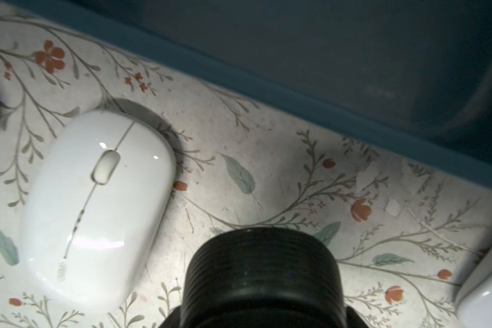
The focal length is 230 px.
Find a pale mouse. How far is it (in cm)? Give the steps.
Location: (100, 188)
Edge pixels: (60, 301), (127, 116)
Apparent size = √((127 - 60)² + (301 - 116)²) = 197 px
Actual size ≈ 9.2 cm
Distance = focal length × actual size / apparent size = 230 × 9.2 / 197 = 10.7 cm
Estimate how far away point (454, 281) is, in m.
0.139
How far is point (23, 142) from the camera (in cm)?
12.8
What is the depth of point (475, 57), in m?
0.111
